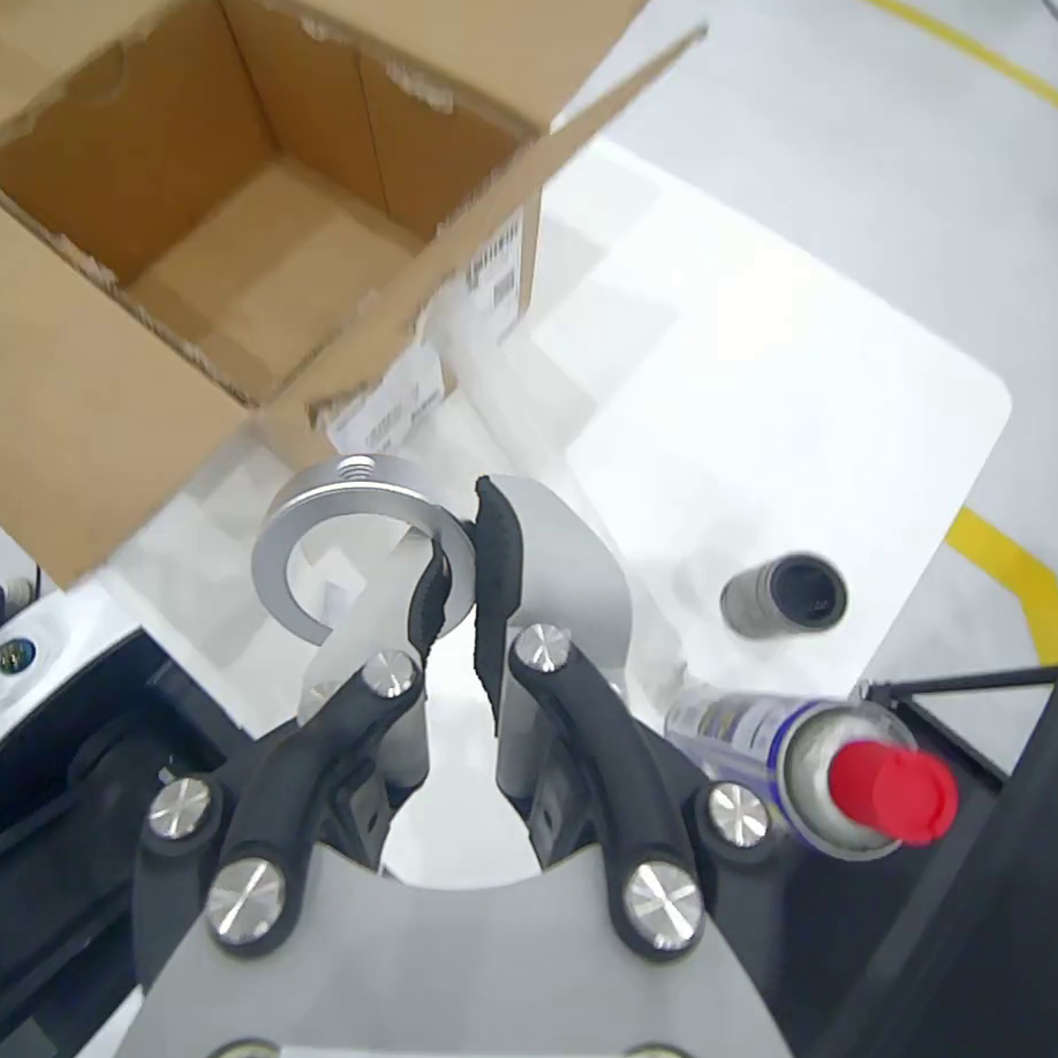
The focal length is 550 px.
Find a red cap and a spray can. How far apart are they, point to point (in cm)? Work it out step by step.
Red cap: at (898, 792), depth ≈ 19.0 cm
Spray can: at (847, 775), depth ≈ 20.7 cm
Difference in the image plane ≈ 0.8 cm
Depth difference = 20.7 - 19.0 = 1.7 cm
Straight-line distance = sqrt(difference in the image plane^2 + depth difference^2) = sqrt(0.8^2 + 1.7^2) = 1.9 cm
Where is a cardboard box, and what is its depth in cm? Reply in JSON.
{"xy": [212, 191], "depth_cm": 49.5}
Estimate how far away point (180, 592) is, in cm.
41.6
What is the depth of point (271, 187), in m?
0.506
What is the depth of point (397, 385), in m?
0.365
